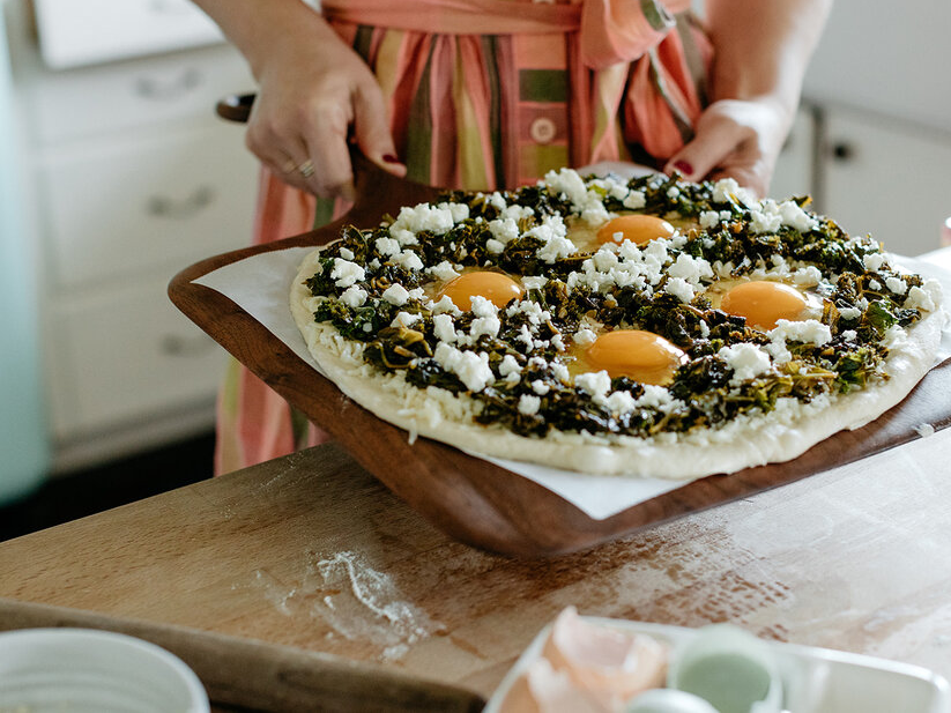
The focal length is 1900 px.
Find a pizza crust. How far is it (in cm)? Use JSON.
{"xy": [622, 451], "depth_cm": 84.4}
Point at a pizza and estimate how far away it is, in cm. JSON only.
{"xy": [617, 326], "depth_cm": 96.7}
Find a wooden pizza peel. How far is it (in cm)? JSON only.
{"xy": [502, 491], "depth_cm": 82.8}
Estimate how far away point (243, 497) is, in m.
0.92
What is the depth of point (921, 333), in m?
0.95
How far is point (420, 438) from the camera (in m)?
0.86
